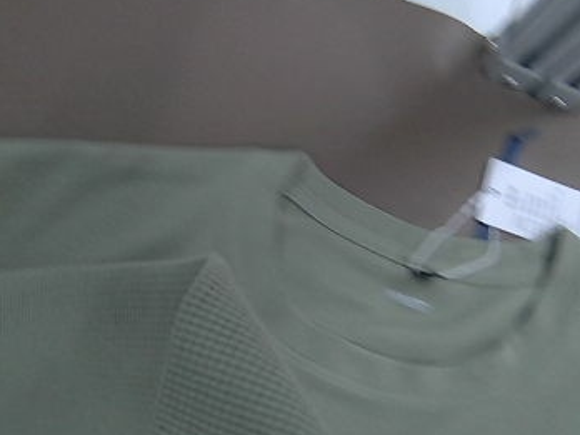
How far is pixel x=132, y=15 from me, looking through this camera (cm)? 40.6 centimetres or so.
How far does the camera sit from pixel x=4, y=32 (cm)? I'd estimate 38.8 centimetres.
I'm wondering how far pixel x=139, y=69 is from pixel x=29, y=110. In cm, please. Roughly 5.7 centimetres.
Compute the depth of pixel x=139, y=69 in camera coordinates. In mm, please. Close to 401 millimetres.
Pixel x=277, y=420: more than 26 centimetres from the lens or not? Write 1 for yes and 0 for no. 0
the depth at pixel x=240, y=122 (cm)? Close to 41.0 centimetres.
